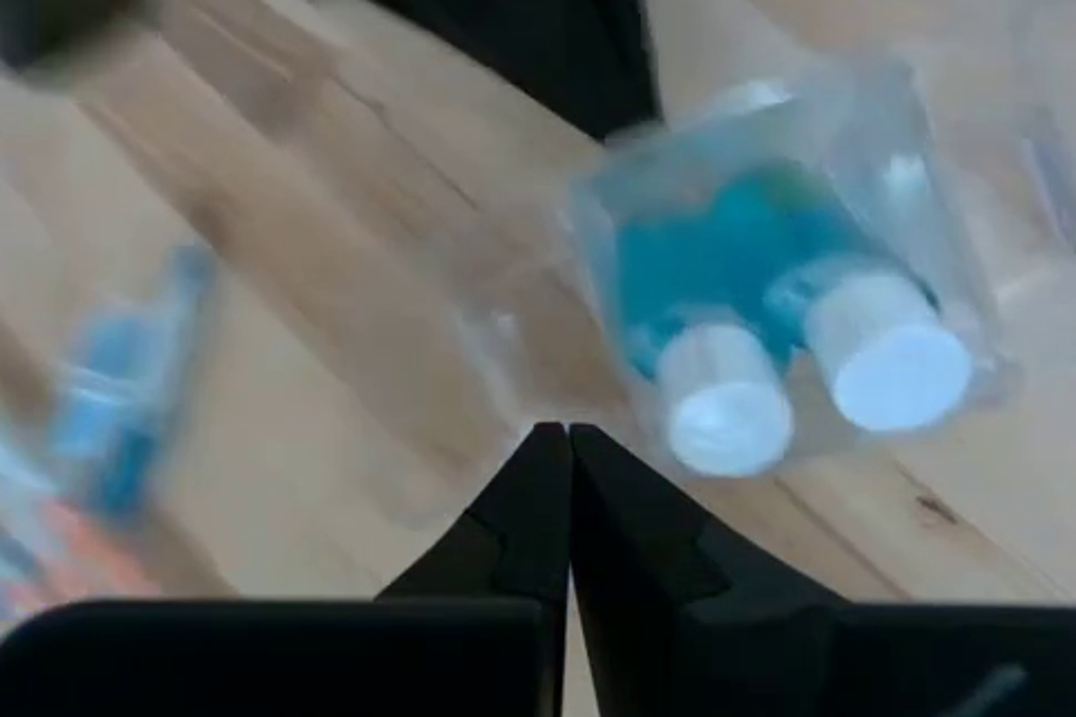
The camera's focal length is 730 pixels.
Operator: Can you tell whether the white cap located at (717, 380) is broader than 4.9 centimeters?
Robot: no
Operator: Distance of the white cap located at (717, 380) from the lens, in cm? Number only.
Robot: 13.5
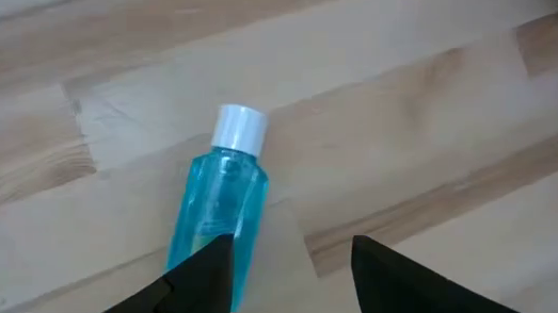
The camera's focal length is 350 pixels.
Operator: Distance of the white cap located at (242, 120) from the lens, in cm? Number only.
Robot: 14.7
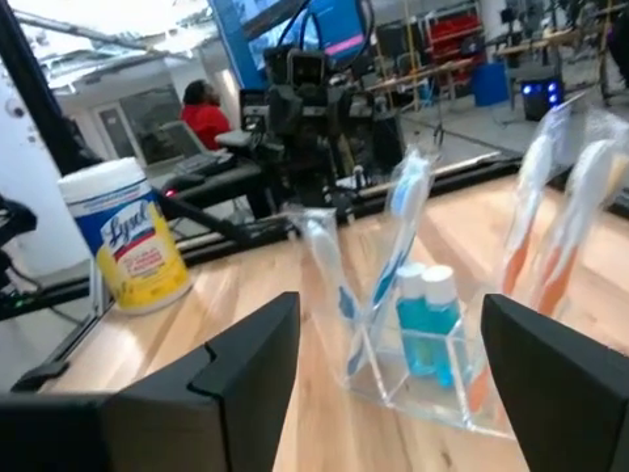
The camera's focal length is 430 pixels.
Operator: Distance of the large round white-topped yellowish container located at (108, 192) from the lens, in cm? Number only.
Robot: 55.6
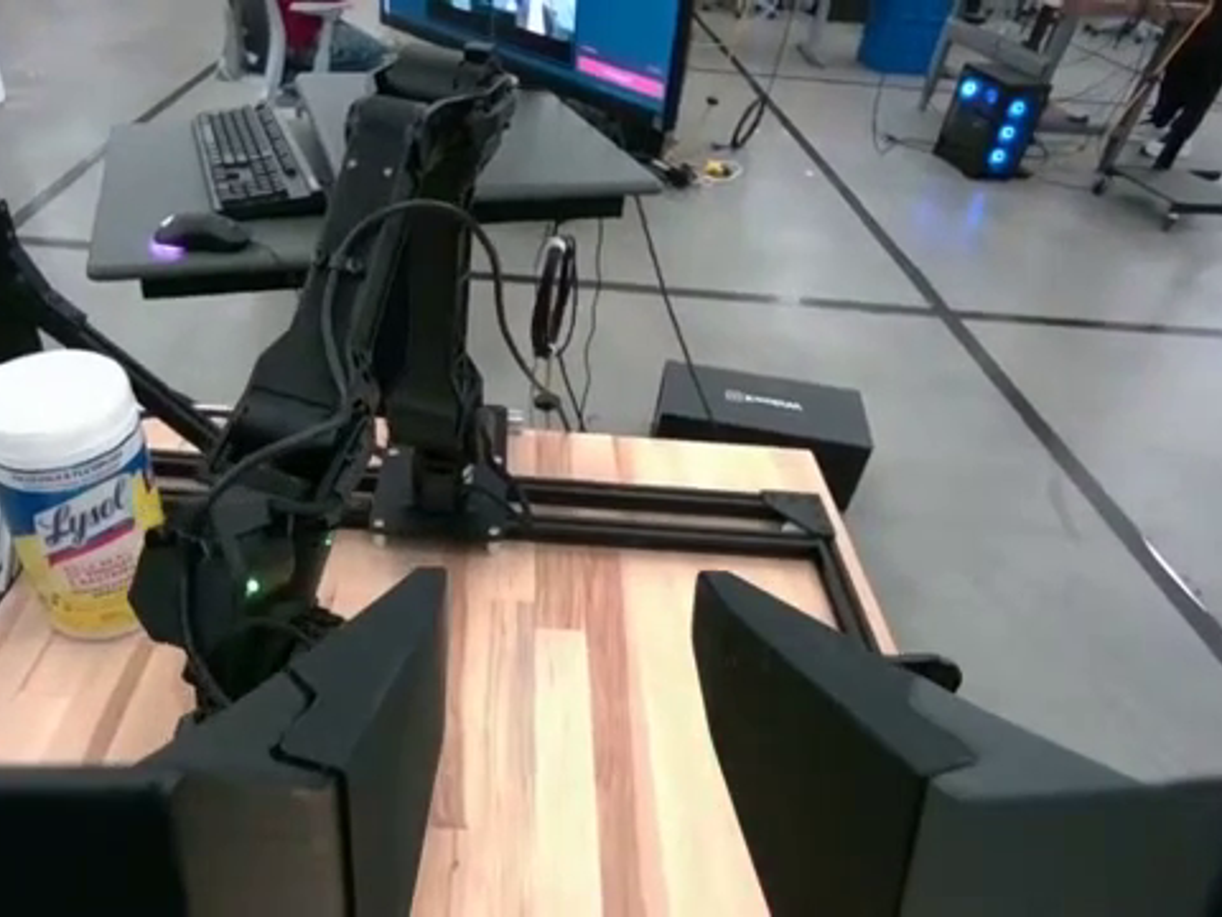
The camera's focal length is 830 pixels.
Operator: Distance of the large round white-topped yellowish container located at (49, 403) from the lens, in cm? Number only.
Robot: 56.1
